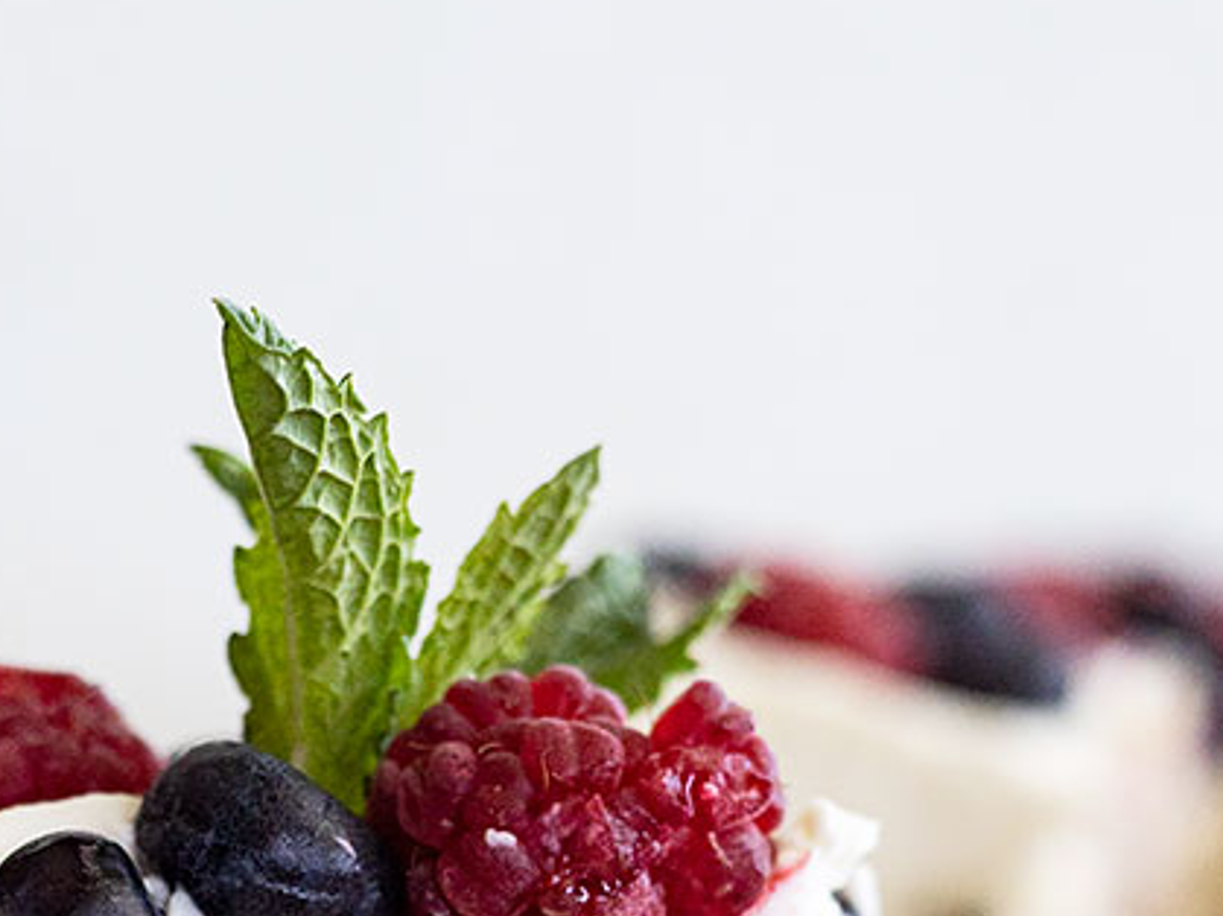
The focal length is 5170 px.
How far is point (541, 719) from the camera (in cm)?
29.5
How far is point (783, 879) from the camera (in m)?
0.300
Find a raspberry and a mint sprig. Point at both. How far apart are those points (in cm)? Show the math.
Raspberry: pixel (582, 838), depth ≈ 29.0 cm
Mint sprig: pixel (375, 573), depth ≈ 30.1 cm
Difference in the image plane ≈ 2.0 cm
Depth difference = 30.1 − 29.0 = 1.1 cm
Straight-line distance = √(difference in the image plane² + depth difference²) = √(2.0² + 1.1²) = 2.3 cm
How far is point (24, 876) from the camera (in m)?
0.287
